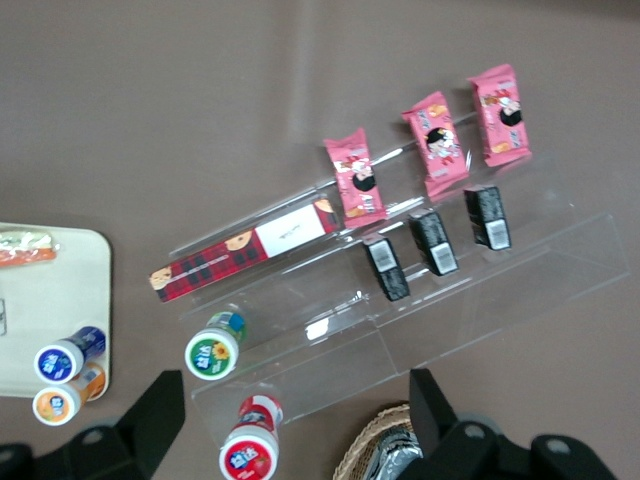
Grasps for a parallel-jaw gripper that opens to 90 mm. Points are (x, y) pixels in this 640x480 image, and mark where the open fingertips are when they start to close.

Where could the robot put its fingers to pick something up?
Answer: [[237, 224], [257, 270]]

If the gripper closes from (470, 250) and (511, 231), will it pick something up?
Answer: Yes

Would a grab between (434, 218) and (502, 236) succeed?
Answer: No

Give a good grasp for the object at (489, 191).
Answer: [[448, 206], [517, 224]]

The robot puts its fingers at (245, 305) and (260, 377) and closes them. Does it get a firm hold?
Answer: No

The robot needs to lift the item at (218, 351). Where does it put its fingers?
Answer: [[189, 327], [245, 363]]

